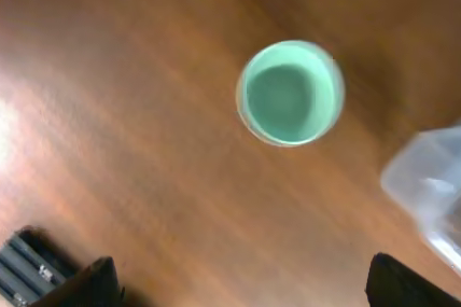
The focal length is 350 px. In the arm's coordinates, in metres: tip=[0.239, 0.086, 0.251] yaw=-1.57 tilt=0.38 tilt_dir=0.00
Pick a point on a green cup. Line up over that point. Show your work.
Green cup: at (291, 88)
Where the gripper would land: (246, 165)
Gap right in the picture ≈ 0.042 m
Gap up in the picture ≈ 0.076 m
Picture right, in the arm's axes = (cos(yaw), sin(yaw)) = (cos(-1.57), sin(-1.57)) = (0.001, -1.000)
Picture up, in the arm's axes = (-sin(yaw), cos(yaw)) = (1.000, 0.001)
Move = gap right · picture right + gap up · picture up = 0.042 · (0.001, -1.000) + 0.076 · (1.000, 0.001) = (0.076, -0.042) m
Target = tip + move = (0.239, 0.086) + (0.076, -0.042) = (0.315, 0.044) m
Length of the move = √(0.076² + (-0.042)²) = 0.087 m
Lined up to begin with (within 0.02 m)? 0.087 ≥ 0.02, so no
